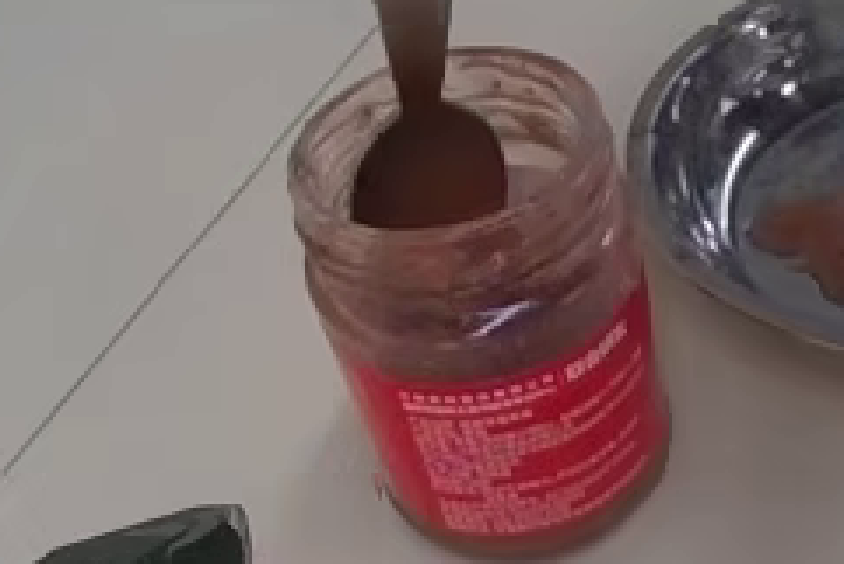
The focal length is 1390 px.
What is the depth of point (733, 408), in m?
0.282
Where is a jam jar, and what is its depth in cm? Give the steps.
Position in the image: (492, 338)
Endpoints: (329, 342), (642, 267)
Span in pixels = sqrt((642 - 329)^2 + (342 - 267)^2) = 322 px
Physical span ≈ 5.3 cm
Distance from the camera = focal length * physical span / span in pixels = 1390 * 5.3 / 322 = 22.9 cm
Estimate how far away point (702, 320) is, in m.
0.301
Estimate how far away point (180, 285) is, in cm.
33.3
